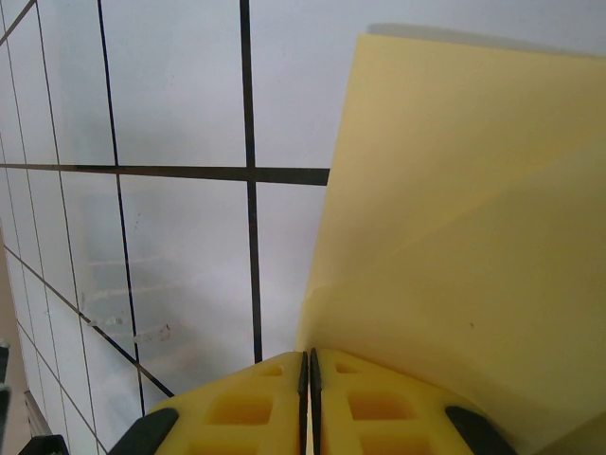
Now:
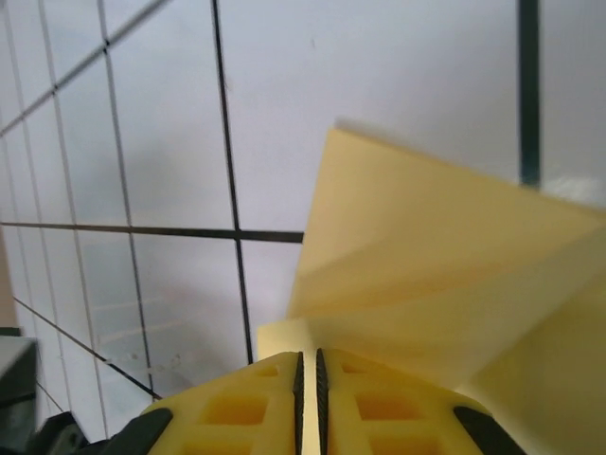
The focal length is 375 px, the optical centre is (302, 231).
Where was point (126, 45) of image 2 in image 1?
out of view
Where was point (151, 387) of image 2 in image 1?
[136, 358]
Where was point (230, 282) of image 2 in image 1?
[239, 239]
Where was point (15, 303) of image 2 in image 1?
[5, 251]
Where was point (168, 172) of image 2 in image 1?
[164, 92]
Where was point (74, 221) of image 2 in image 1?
[58, 160]
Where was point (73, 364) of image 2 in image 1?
[58, 321]
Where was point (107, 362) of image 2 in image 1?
[91, 324]
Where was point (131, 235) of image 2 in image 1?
[118, 177]
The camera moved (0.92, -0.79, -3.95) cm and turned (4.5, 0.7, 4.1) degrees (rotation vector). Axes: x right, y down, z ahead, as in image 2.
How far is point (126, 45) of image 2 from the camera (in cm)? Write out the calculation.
Match in image 1: out of view, so can't triangulate
Depth by eye ≈ 18.5 cm
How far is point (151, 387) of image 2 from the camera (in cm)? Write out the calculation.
Match in image 1: (136, 358)
Lens distortion: small
Without the rotation = (136, 358) rotated by (-4.5, -0.7, -4.1) degrees = (136, 405)
Disparity in y = 405 - 387 = 18 px
Pixels from centre = 405 - 231 = 174 px
Depth = (focal length × move down - pixels from centre × move ahead) / disparity = (375 × (-0.79) - 174 × (-3.95)) / 18 = (-296.25 - (-687.3)) / 18 = 391.05 / 18 = 21.7 cm
